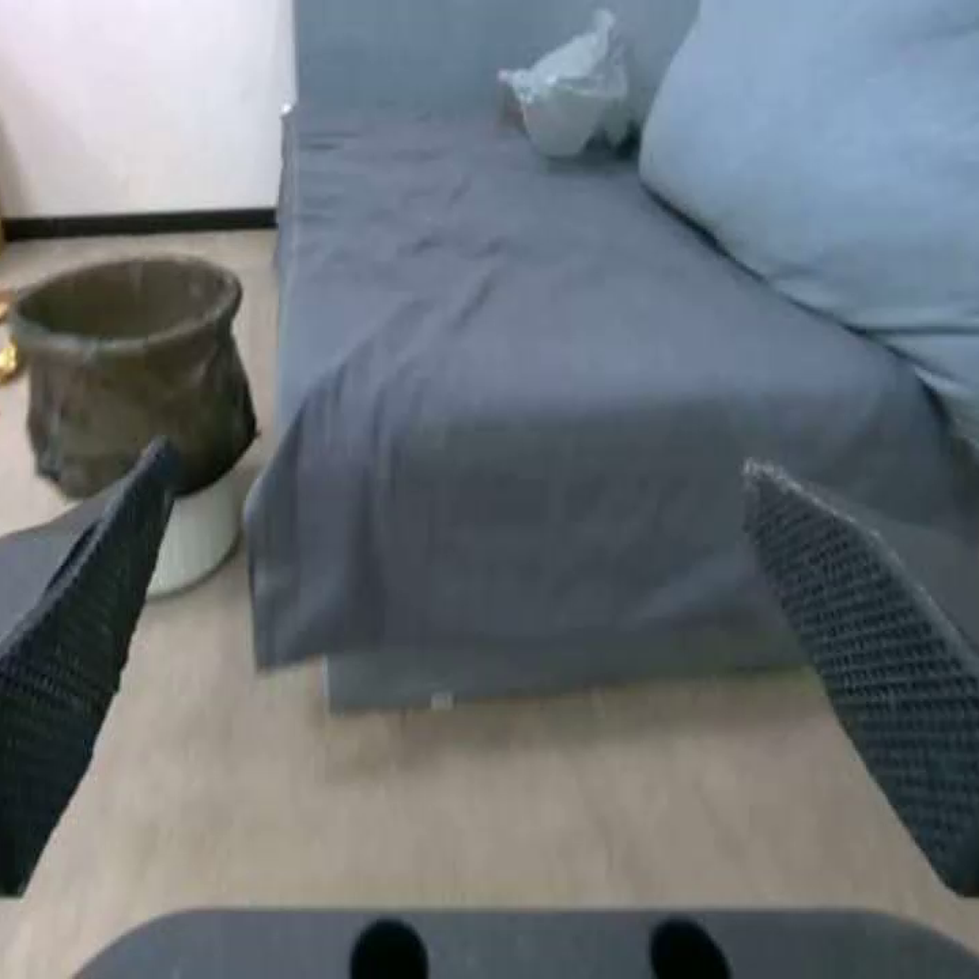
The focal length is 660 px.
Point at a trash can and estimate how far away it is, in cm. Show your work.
Location: (136, 393)
Opposite edges: (31, 443), (252, 409)
Span in the image = √((252 − 31)² + (443 − 409)²) = 224 px
True span ≈ 24.3 cm
Depth = focal length × true span ÷ span in the image = 660 × 24.3 ÷ 224 = 71.6 cm
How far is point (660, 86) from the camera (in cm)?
108.0
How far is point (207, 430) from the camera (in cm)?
74.8
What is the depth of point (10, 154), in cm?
168.5
